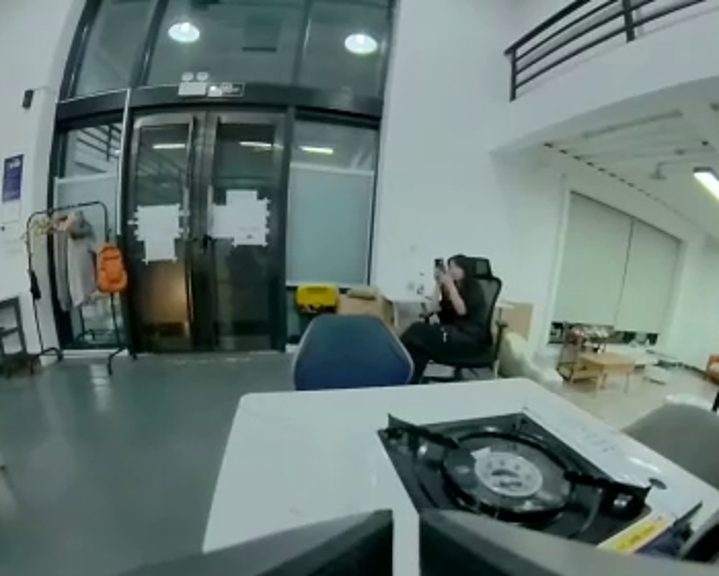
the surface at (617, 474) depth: 21cm
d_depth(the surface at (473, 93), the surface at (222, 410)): 106cm
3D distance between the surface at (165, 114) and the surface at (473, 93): 311cm
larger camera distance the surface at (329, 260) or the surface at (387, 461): the surface at (329, 260)
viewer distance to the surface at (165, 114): 282cm
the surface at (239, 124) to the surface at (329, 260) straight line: 164cm
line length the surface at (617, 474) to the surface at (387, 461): 25cm
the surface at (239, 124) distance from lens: 298cm
